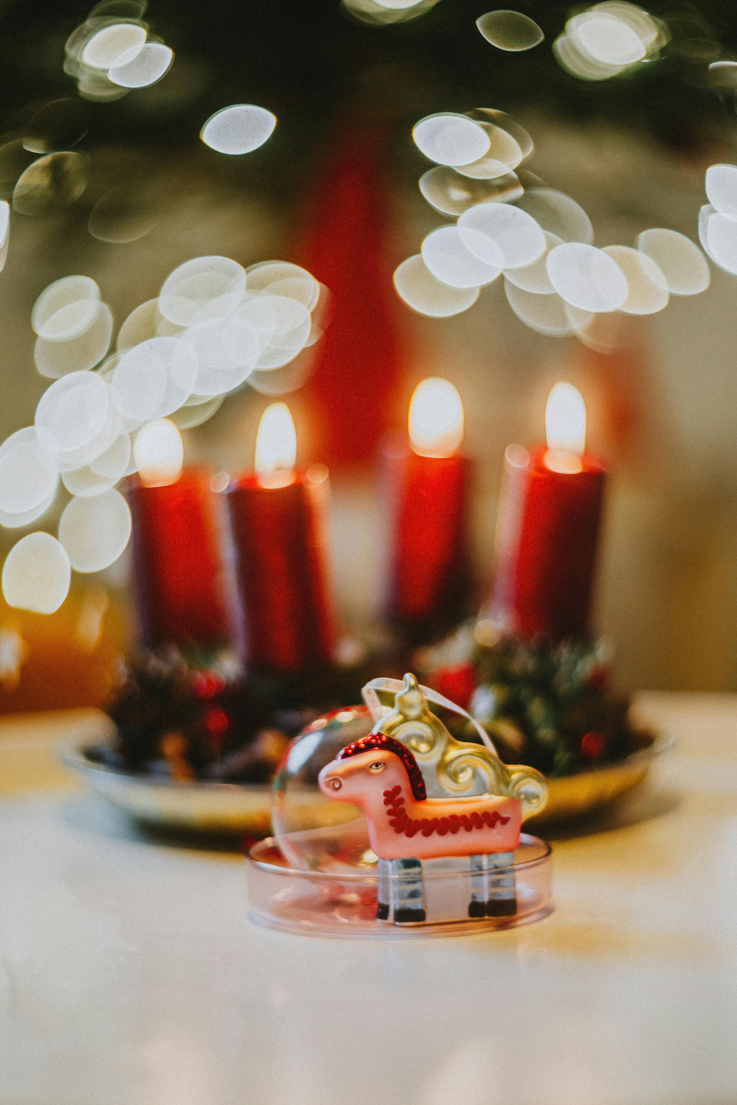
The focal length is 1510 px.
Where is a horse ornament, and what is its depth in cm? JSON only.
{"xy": [433, 805], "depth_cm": 52.4}
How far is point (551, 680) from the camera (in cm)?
65.9
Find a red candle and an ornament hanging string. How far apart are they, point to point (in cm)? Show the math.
Red candle: pixel (281, 554), depth: about 65.3 cm
Ornament hanging string: pixel (428, 694), depth: about 54.7 cm
Gap across the image: about 7.8 cm
Depth gap = 65.3 - 54.7 = 10.6 cm
Total distance = sqrt(gap across the image^2 + depth gap^2) = sqrt(7.8^2 + 10.6^2) = 13.2 cm
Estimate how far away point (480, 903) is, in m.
0.525
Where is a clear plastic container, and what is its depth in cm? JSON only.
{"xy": [359, 886], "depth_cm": 55.7}
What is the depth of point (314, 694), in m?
0.658
